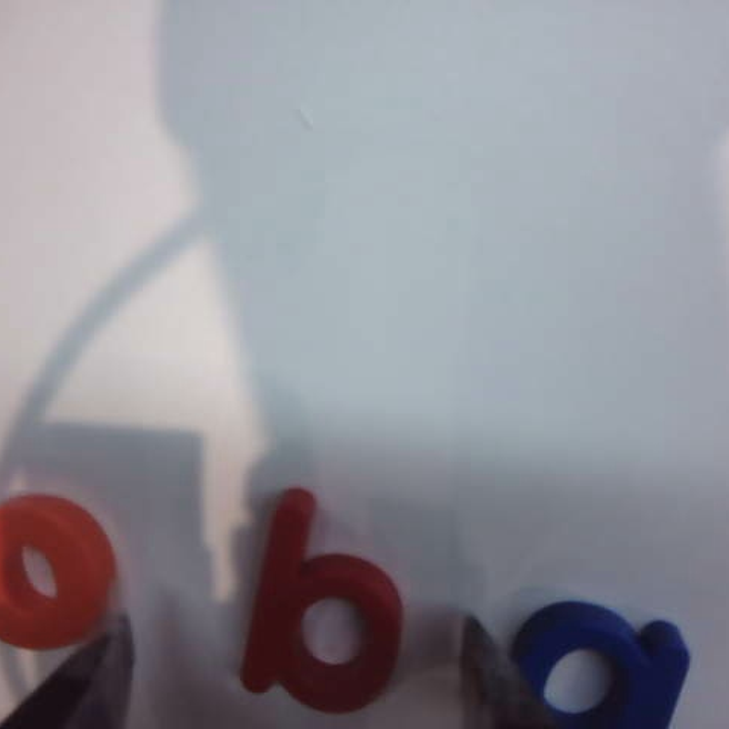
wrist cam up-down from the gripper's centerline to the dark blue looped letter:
6 mm down
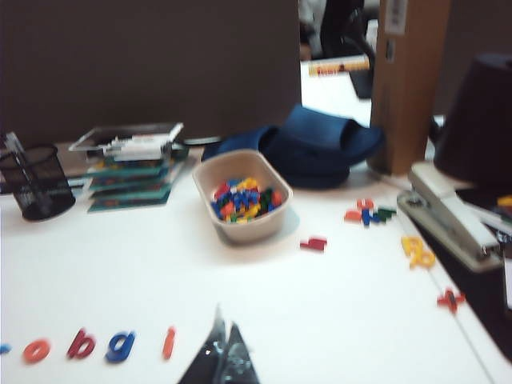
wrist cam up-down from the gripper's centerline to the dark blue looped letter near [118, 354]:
236 mm down
